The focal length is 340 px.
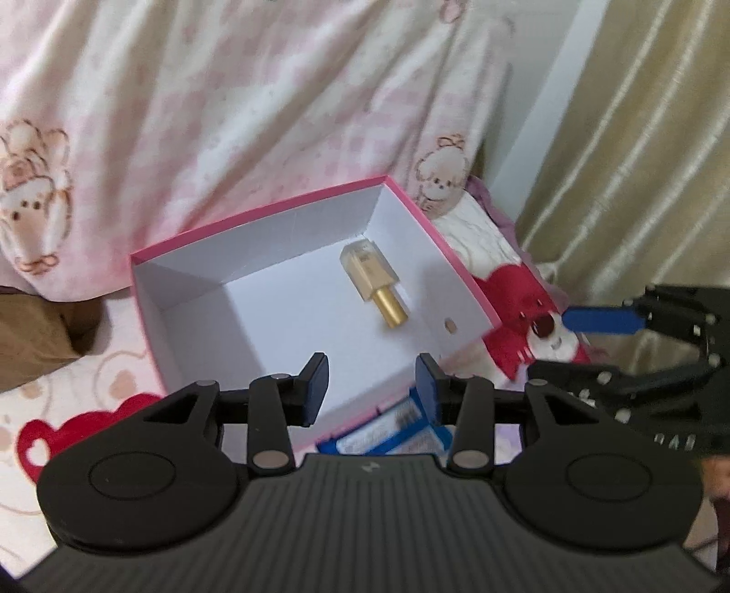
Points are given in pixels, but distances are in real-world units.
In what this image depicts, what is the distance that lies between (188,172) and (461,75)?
0.323 meters

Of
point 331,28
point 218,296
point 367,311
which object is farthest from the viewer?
point 367,311

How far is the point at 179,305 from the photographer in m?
0.340

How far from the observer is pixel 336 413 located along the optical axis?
0.328 meters

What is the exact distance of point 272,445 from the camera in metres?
0.065

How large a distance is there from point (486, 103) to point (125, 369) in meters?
0.544

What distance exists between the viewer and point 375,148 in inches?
14.00

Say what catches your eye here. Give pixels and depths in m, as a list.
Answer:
- pink box [255,214]: 0.303 m
- beige curtain [639,137]: 0.462 m
- gold cap [392,307]: 0.379 m

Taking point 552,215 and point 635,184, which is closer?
point 635,184

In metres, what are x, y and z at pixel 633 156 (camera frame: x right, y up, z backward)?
(0.527, 0.256, -0.491)

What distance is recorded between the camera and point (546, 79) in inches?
26.83

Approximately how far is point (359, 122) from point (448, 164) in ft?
0.479

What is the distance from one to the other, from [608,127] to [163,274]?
0.738 metres

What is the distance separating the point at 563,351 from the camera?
42.8cm

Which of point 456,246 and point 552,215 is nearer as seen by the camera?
point 456,246

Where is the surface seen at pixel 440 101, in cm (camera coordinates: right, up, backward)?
(8.7, 22.0, -36.1)

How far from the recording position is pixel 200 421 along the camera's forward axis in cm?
7.1

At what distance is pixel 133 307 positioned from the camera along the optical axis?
325 millimetres
